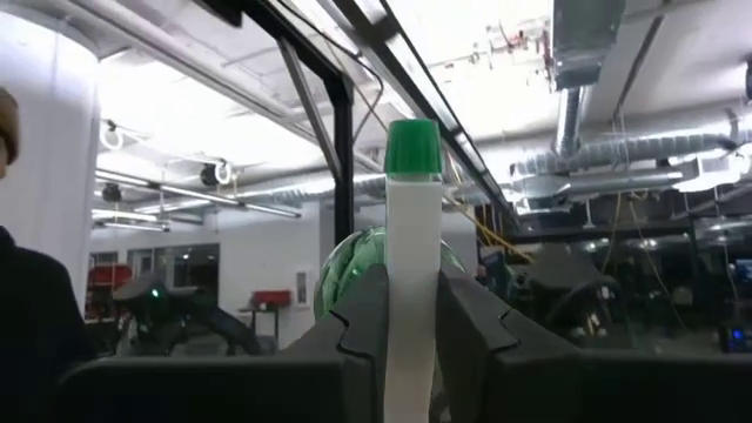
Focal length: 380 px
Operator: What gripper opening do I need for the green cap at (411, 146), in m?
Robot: It's about 0.013 m across.
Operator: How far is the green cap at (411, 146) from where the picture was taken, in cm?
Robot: 9.6 cm, roughly.
